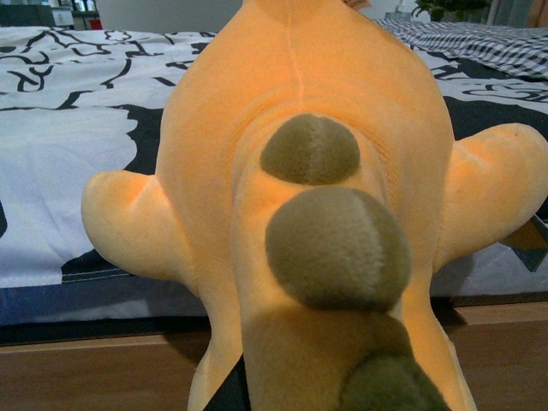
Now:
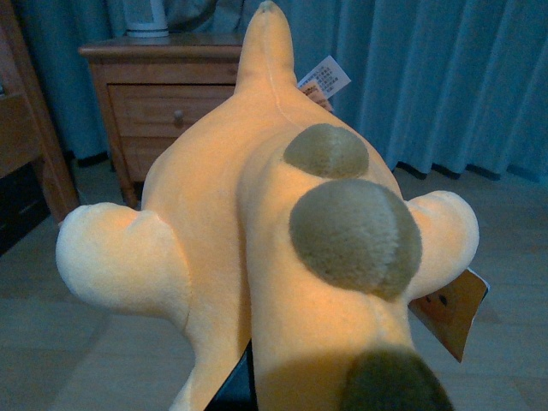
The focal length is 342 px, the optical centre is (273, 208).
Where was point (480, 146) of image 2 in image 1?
hidden
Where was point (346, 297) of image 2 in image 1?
moved
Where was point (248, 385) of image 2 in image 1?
on the gripper
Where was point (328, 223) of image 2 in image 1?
moved
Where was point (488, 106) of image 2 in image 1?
hidden
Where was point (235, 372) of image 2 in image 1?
on the gripper
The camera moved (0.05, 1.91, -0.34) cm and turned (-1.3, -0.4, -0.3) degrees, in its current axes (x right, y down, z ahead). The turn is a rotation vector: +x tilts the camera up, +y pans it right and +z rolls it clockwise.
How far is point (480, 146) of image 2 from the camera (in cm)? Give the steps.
In image 1: hidden, so can't triangulate
Estimated depth: about 135.6 cm
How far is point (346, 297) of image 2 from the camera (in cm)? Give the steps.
In image 1: it moved, so can't triangulate
Estimated depth: about 6.0 cm
